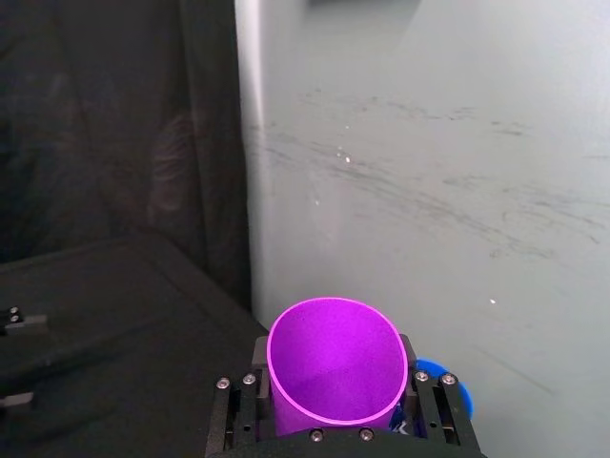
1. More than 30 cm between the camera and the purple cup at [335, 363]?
no
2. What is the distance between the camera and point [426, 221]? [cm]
59.7 cm
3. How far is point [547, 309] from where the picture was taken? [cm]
47.7 cm
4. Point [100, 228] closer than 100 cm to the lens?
yes
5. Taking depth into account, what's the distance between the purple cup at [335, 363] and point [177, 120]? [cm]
72.2 cm
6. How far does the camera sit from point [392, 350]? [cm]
15.2 cm
